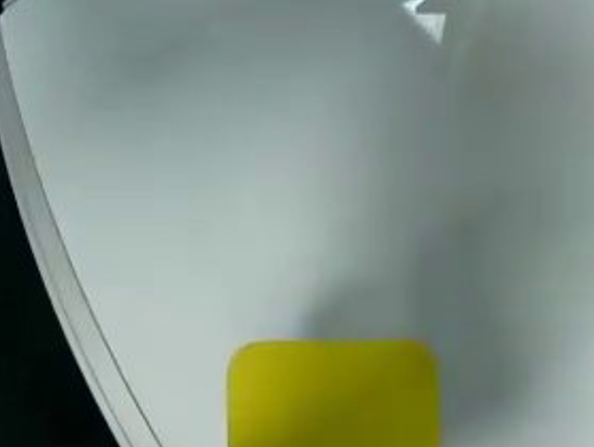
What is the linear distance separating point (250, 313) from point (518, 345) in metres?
0.111

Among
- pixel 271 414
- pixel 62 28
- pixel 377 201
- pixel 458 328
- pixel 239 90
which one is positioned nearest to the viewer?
pixel 271 414

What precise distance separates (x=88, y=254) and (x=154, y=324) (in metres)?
0.049

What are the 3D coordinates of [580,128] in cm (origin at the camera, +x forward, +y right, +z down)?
(19.2, 13.9, -5.6)

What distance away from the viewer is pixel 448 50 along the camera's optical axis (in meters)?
0.211

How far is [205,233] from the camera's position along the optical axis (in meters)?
0.190

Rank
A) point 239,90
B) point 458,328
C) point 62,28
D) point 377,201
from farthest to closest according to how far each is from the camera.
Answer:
point 62,28
point 239,90
point 377,201
point 458,328

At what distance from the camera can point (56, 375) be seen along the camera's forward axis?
0.178 m

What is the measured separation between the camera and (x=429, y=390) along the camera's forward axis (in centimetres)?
8.8

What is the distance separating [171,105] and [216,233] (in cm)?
7.5

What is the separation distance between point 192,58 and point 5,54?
15.6 cm

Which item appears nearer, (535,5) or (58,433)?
(58,433)

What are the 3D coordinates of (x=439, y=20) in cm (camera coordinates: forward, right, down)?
(21.9, 7.3, -11.5)

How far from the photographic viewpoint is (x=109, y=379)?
17.4cm

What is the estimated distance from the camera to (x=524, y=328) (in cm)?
16.4

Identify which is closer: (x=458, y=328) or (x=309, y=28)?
(x=458, y=328)

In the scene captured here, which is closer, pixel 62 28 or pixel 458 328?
pixel 458 328

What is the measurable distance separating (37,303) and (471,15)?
268 mm

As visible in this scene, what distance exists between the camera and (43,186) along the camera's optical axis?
0.688 feet

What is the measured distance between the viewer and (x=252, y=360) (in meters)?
0.094

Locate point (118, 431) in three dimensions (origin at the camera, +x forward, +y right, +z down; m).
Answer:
(0.167, -0.079, 0.084)

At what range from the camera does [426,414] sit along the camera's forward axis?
0.086 m

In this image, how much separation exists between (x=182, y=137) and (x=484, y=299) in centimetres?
15.3
